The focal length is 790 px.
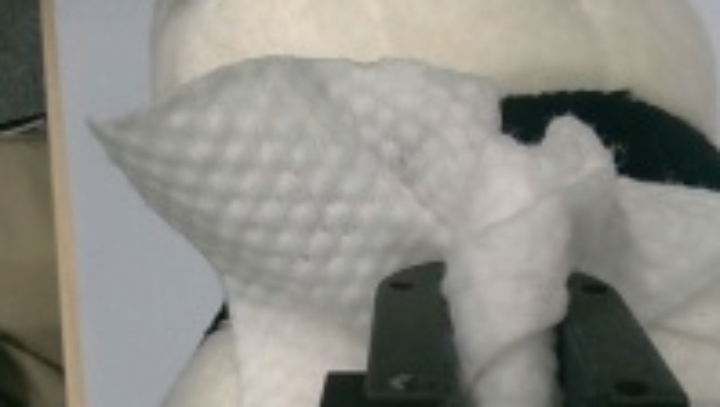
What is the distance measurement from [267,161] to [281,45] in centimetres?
6.0

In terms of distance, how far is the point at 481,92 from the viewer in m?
0.127

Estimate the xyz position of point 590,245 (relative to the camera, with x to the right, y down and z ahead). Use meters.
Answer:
(0.034, 0.006, 0.115)

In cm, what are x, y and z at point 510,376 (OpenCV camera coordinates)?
(1.7, 1.9, 8.6)

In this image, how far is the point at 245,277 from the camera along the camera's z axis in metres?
0.135

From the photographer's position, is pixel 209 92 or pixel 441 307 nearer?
pixel 441 307

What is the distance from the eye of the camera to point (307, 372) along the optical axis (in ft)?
0.409

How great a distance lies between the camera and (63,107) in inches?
11.48

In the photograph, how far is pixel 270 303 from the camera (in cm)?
13.3

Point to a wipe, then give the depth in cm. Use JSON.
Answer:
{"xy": [369, 179], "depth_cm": 12.2}

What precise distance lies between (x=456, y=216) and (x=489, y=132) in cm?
1.5

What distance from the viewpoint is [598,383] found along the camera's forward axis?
7.5 centimetres

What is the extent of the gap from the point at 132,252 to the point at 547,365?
0.649 feet

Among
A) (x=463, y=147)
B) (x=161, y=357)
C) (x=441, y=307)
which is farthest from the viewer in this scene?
(x=161, y=357)

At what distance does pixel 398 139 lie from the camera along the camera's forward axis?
0.409 ft

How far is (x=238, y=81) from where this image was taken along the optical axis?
0.417 feet
